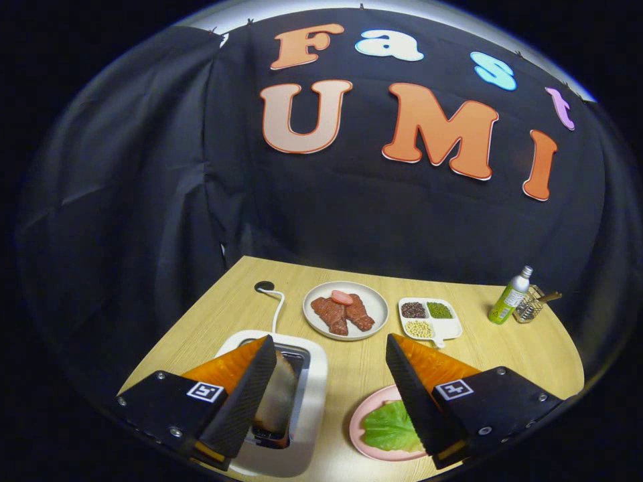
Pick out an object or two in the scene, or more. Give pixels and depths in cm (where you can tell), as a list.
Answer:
- small wire basket (531,308)
- white toaster (313,391): 15.2 cm
- green lettuce leaf (389,428)
- white plate (317,320): 43.8 cm
- wooden table (500,347): 32.7 cm
- pink plate (358,418)

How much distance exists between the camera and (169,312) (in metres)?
0.691

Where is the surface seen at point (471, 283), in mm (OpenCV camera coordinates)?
(570, 180, 679)

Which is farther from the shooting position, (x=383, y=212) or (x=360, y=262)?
(x=360, y=262)

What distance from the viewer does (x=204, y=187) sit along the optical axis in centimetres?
71.4

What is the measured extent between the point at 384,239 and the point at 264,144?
1.829ft

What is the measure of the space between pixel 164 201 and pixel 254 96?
20.43 inches

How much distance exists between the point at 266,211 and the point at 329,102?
0.495 metres

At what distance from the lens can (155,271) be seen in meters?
0.630

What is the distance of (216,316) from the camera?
42.8cm

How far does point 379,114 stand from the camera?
0.524 metres

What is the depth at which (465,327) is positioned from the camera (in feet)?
1.362

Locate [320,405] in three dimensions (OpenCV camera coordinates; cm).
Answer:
(-0.3, 16.4, 13.9)

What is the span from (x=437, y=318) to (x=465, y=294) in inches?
7.77

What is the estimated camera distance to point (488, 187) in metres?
0.527

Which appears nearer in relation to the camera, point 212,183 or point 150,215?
point 150,215

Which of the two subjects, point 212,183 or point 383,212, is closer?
point 383,212

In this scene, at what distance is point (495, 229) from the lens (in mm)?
575
